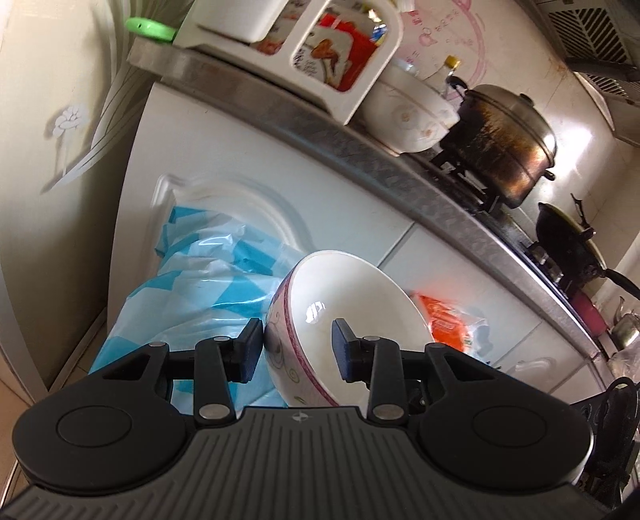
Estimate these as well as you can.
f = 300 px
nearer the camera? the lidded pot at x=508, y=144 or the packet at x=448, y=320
Comparing the lidded pot at x=508, y=144 with the packet at x=448, y=320, the nearer to the camera is the packet.
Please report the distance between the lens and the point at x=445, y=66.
Measured from the camera, the point at x=445, y=66 is 47.5 cm away.
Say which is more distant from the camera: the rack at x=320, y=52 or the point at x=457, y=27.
Between the rack at x=320, y=52 and the point at x=457, y=27, the more distant from the lens is the point at x=457, y=27.
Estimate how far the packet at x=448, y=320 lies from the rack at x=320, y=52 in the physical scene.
Measured in 3D, the distance from the rack at x=320, y=52 to the packet at x=448, y=320 is 38.5 cm.
